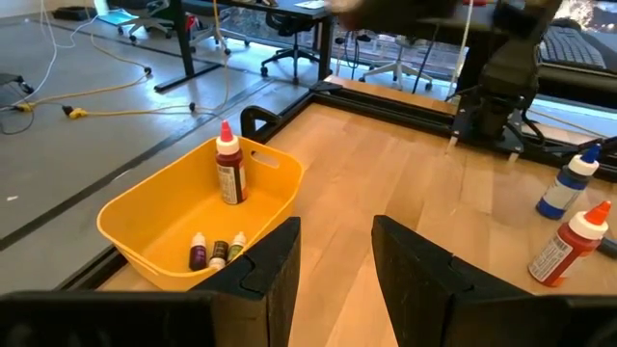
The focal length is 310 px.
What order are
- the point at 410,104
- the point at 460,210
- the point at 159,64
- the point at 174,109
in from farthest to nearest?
1. the point at 159,64
2. the point at 174,109
3. the point at 410,104
4. the point at 460,210

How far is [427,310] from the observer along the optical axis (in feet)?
0.222

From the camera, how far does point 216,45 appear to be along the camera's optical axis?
143.78 inches

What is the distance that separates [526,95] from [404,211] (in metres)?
0.293

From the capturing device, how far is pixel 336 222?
1.383ft

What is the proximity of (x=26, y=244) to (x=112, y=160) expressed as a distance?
2.167 ft

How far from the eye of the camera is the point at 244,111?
1.944 feet

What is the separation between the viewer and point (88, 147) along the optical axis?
2005mm

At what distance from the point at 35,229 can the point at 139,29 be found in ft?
11.282

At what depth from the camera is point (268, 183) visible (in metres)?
0.440

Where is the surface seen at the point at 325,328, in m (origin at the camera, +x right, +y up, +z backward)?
(0.014, -0.151, -0.308)

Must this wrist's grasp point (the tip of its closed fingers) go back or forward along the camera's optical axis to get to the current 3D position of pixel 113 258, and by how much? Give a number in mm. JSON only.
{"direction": "forward", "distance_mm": 228}

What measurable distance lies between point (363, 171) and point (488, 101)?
0.260 metres

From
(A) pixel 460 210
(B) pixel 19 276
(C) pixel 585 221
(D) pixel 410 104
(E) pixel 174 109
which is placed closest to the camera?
(C) pixel 585 221

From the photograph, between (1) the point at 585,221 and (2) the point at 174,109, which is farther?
(2) the point at 174,109

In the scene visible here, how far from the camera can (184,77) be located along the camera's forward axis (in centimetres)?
292.4

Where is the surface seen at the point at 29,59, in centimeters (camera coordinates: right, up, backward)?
(-281.7, 116.9, -308.7)

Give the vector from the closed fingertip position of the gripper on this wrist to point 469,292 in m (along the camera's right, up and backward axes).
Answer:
(0.019, -0.003, 0.052)

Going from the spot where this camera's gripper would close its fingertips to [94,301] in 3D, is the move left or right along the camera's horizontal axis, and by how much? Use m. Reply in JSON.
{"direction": "left", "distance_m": 0.034}

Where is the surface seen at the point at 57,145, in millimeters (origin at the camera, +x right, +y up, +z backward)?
(-1662, 203, -2019)

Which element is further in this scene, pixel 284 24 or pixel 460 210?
pixel 284 24

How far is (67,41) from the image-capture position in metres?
3.558

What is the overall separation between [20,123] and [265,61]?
2.045 m

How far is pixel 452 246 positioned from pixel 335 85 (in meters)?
0.472

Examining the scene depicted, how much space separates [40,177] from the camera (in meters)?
1.757

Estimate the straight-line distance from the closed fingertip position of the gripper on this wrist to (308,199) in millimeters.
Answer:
346
